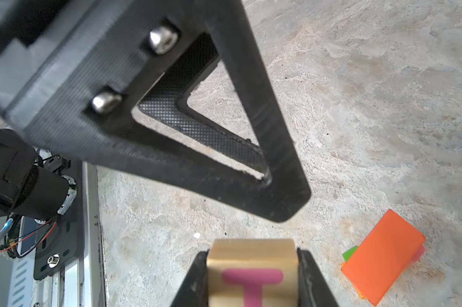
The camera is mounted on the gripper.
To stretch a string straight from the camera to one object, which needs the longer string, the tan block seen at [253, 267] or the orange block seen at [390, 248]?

The orange block

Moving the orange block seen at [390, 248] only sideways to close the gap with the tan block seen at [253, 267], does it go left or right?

Left

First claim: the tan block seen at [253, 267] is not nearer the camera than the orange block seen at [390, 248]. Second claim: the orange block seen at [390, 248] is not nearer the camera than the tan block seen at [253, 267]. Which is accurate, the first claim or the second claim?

The second claim

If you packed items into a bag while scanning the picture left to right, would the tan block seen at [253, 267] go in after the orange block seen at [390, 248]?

No

